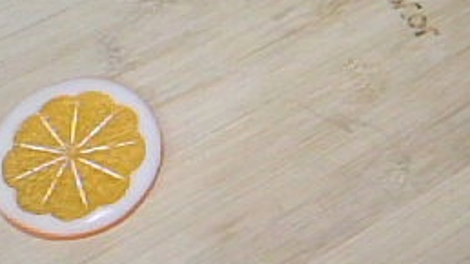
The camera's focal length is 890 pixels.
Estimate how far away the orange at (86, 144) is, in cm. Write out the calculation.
True span ≈ 5.8 cm
Edges: (11, 220), (136, 95)
Span in pixels = √((136 - 11)² + (220 - 95)²) = 177 px
Depth = focal length × true span / span in pixels = 890 × 5.8 / 177 = 29.2 cm
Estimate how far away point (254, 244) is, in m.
0.285
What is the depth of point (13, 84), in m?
0.319
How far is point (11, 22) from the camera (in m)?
0.335
